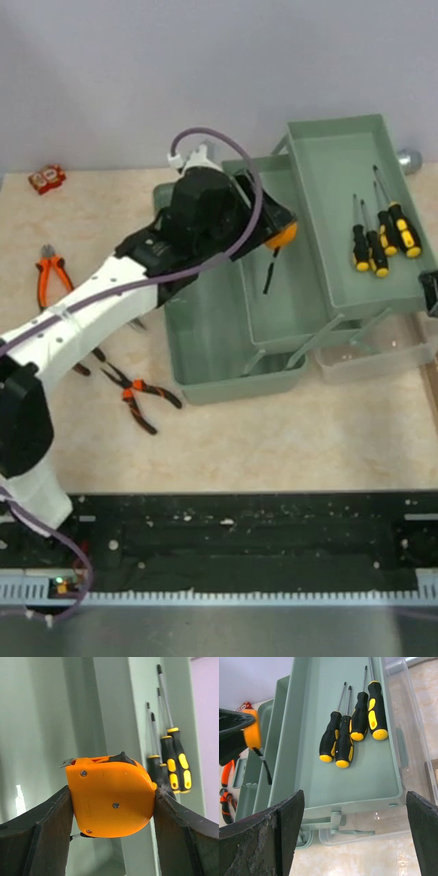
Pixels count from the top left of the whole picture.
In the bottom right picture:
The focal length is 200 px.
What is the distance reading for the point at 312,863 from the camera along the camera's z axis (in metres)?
0.468

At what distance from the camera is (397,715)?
0.501 metres

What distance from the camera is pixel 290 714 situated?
1.114 feet

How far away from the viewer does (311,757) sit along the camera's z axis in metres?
0.317

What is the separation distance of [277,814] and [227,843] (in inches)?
1.51

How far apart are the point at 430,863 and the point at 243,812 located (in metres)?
0.491

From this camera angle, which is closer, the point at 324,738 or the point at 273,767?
the point at 324,738

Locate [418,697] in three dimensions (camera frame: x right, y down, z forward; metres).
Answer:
(0.238, -0.183, 0.489)

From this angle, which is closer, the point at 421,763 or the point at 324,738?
the point at 324,738

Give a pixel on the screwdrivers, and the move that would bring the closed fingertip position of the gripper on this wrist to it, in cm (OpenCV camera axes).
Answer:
(353,725), offset (1.5, -7.8, 12.3)

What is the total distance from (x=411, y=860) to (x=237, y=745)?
0.377 m

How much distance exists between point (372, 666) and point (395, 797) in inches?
9.87

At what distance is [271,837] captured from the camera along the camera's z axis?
0.318 feet

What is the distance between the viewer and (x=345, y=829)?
331 mm

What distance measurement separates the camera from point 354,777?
10.25 inches

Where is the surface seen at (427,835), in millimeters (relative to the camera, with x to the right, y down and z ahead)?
(52, 37, 97)

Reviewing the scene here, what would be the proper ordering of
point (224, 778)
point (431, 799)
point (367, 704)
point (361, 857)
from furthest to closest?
point (224, 778)
point (361, 857)
point (431, 799)
point (367, 704)

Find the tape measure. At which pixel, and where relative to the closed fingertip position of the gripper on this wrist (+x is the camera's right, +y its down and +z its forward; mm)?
(252,730), offset (-133, -76, 172)

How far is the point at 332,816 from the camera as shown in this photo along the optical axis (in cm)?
23.9
